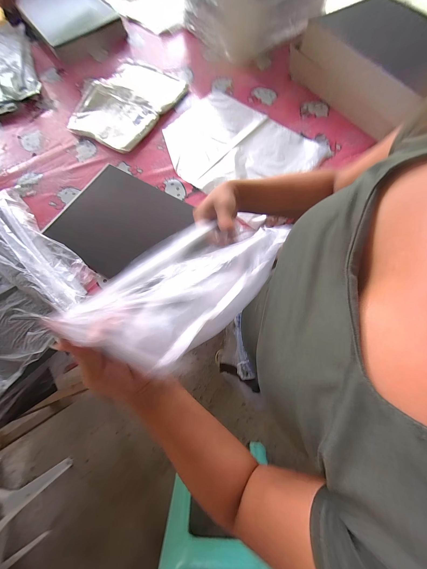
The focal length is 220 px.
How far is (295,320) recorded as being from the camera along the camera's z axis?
0.619 feet

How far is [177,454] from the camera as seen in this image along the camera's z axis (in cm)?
24.0

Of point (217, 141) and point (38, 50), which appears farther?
point (38, 50)

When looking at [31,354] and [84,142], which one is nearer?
[31,354]

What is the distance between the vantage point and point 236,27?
2.087 feet

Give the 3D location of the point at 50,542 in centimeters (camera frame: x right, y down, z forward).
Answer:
(-73.0, 116.0, 97.1)

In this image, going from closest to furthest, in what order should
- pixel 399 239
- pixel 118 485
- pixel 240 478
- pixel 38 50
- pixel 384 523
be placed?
pixel 384 523
pixel 399 239
pixel 240 478
pixel 38 50
pixel 118 485

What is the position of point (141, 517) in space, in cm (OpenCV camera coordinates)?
(-35.1, 113.2, 104.9)

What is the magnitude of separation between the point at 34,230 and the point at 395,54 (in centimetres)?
118.3

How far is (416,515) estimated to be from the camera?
3.84 inches

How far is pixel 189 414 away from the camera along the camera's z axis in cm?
26.8

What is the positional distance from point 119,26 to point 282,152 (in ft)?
2.723

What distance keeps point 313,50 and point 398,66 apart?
14.34 inches

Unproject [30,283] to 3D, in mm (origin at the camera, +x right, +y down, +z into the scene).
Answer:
(-347, -2, 411)

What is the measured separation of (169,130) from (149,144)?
0.246 feet

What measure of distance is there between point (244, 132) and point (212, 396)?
120.0cm

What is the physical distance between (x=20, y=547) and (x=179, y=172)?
1620 mm

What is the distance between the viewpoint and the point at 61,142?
633 mm

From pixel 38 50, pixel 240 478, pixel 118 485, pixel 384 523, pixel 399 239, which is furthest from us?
pixel 118 485

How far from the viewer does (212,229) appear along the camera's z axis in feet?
1.066

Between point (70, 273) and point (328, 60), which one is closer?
point (70, 273)

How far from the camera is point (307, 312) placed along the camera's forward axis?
181 mm

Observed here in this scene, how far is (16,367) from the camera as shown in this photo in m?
0.372
